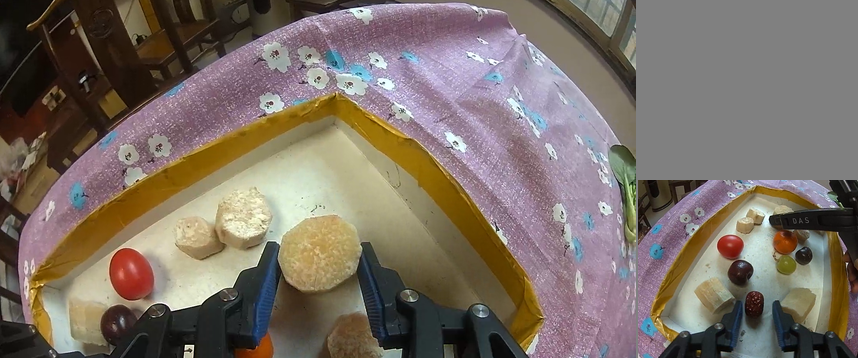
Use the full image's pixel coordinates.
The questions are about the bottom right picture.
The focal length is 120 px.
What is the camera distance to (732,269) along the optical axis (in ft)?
0.408

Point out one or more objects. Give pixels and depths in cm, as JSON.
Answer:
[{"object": "wrinkled red date", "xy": [754, 304], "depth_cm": 11.5}, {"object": "green grape", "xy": [786, 264], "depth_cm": 14.1}, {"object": "dark cherry", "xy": [804, 255], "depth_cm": 15.3}, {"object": "shallow gold-rimmed tray", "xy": [686, 249], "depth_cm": 10.9}, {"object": "red tomato", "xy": [730, 247], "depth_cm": 13.3}, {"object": "dark plum", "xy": [740, 271], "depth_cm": 12.2}]

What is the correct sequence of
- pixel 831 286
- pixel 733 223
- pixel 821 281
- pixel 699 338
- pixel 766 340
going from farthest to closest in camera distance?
pixel 733 223
pixel 821 281
pixel 831 286
pixel 766 340
pixel 699 338

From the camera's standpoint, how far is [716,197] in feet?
0.640

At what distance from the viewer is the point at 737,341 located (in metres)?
0.107

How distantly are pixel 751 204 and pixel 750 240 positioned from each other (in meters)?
0.101

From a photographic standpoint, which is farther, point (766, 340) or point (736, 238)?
point (736, 238)

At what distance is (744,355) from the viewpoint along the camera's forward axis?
0.100m

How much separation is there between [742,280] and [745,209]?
150mm

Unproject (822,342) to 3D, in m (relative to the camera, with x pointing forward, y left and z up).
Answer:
(0.058, -0.052, -0.052)

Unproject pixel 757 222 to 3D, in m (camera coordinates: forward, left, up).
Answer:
(0.180, -0.013, 0.077)

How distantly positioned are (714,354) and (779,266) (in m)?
0.122

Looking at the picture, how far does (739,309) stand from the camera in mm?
105

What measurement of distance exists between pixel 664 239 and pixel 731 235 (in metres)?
0.099

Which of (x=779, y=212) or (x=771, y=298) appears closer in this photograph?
(x=771, y=298)

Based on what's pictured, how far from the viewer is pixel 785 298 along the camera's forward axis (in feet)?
0.403

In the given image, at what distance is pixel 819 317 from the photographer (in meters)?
0.129

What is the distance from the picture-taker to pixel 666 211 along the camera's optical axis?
3.927ft
